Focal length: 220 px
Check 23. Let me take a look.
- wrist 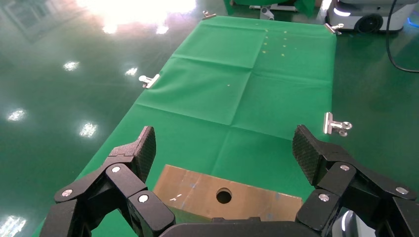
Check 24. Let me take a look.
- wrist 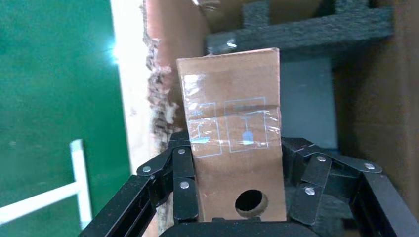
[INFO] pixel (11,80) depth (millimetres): 502
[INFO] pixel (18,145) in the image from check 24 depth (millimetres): 509
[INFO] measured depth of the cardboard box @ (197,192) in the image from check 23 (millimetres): 268
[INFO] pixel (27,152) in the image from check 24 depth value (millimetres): 509
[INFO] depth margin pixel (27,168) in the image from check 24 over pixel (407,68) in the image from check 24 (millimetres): 180
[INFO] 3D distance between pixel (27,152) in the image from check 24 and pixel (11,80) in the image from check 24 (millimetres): 173
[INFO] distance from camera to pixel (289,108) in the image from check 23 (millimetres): 638
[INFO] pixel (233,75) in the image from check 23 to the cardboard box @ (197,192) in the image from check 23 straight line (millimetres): 532
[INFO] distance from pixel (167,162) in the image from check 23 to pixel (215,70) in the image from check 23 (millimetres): 369
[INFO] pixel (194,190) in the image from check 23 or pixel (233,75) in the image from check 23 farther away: pixel (233,75) in the image from check 23
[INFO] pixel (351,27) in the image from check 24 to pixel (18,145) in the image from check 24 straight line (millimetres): 734
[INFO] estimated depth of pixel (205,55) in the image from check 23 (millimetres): 803
